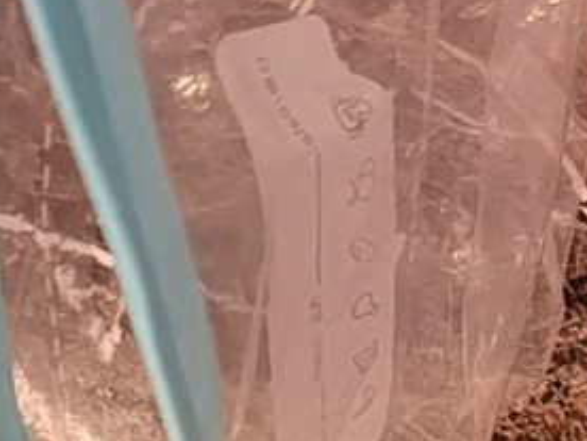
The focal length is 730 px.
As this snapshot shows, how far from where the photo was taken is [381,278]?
255 millimetres

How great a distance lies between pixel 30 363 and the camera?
0.279 meters

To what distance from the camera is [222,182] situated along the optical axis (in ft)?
0.863

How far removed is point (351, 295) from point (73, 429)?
0.123 meters

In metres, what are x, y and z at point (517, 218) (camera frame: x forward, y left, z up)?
(0.255, -0.081, 0.000)

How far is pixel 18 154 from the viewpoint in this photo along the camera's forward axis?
0.925ft

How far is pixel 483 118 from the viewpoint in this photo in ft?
0.850

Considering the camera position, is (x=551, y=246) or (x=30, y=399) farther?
(x=30, y=399)

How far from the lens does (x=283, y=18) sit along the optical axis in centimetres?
27.1

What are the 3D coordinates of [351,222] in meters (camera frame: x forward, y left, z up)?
(0.257, -0.021, -0.001)

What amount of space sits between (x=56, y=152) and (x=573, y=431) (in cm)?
22.6

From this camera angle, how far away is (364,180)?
0.849ft

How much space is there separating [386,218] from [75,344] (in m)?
0.130

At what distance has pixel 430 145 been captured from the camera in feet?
0.850

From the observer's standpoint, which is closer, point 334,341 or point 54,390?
point 334,341

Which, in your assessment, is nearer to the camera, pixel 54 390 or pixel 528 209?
pixel 528 209

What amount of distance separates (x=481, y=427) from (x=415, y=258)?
0.217 feet

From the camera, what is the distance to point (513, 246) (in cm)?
25.4

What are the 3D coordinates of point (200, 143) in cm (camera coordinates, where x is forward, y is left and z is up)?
(26.6, 3.4, 2.8)

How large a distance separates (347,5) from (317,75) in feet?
0.102

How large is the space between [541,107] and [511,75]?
1.6 cm
